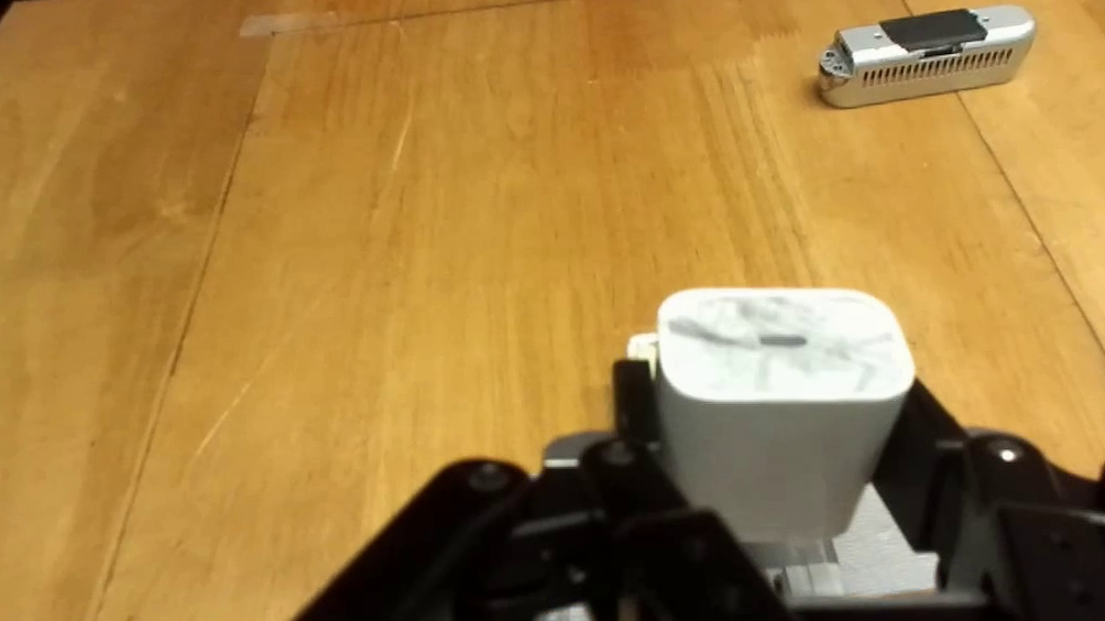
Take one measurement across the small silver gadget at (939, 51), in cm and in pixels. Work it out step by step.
Physical span ≈ 8.8 cm
Edge pixels: (819, 71), (1034, 37)
Span in the image = √((1034 − 819)² + (71 − 37)²) = 218 px
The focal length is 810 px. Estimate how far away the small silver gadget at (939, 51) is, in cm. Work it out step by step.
Distance from the camera = focal length × physical span / span in the image = 810 × 8.8 / 218 = 32.7 cm
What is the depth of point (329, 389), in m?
0.269
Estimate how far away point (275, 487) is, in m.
0.247
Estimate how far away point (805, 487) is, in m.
0.156
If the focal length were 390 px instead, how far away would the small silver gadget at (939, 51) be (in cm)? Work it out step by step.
Distance from the camera = focal length × physical span / span in the image = 390 × 8.8 / 218 = 15.7 cm
